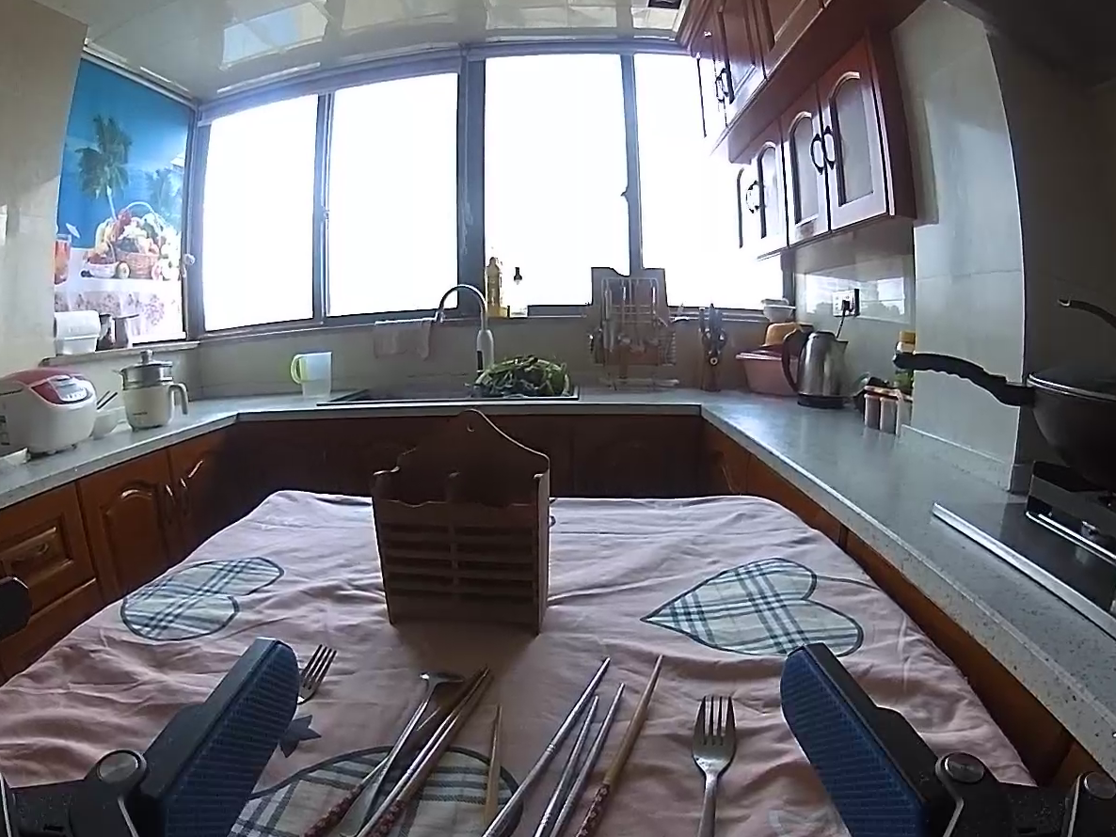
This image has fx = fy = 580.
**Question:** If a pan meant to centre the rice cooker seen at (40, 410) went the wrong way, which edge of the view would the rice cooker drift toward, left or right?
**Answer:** Left

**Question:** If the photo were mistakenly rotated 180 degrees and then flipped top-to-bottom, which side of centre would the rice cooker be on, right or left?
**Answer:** Right

